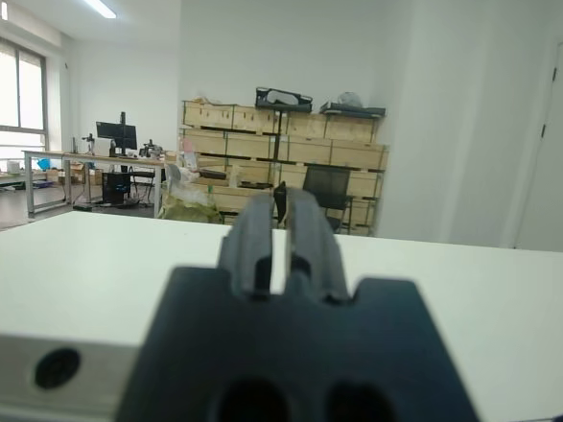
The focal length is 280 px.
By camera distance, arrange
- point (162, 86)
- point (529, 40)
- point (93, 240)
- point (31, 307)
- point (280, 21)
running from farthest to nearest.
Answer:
point (162, 86) → point (280, 21) → point (529, 40) → point (93, 240) → point (31, 307)

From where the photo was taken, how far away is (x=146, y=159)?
3.04 metres

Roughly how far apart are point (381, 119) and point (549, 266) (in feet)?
6.79

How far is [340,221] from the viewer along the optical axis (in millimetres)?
2361

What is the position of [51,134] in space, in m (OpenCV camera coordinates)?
(-3.346, -1.110, 4.041)

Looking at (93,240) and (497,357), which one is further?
(93,240)

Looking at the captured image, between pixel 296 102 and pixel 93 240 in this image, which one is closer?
pixel 93 240

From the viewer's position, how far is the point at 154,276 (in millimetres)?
391

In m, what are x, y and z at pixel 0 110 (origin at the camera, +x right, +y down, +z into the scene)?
(-3.703, -1.325, 3.588)

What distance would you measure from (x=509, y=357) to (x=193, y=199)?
6.965 feet

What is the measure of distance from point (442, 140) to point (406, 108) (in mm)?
363

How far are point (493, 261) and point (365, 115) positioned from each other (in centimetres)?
212.2

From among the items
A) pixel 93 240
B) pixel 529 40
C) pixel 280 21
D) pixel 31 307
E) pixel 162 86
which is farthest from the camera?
pixel 162 86

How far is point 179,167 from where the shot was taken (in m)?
2.37

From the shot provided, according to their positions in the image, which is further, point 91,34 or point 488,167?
point 91,34

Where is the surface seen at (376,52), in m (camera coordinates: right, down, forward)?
(0.888, -1.487, 2.720)

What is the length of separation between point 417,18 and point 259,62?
4.494 feet

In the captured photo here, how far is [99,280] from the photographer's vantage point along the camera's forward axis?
0.36 metres

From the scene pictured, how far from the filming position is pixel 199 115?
2778mm

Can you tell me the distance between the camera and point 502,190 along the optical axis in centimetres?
211.9

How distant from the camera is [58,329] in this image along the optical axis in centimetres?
25.0

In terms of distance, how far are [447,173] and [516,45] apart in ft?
3.24

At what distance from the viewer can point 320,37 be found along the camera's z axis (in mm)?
2724
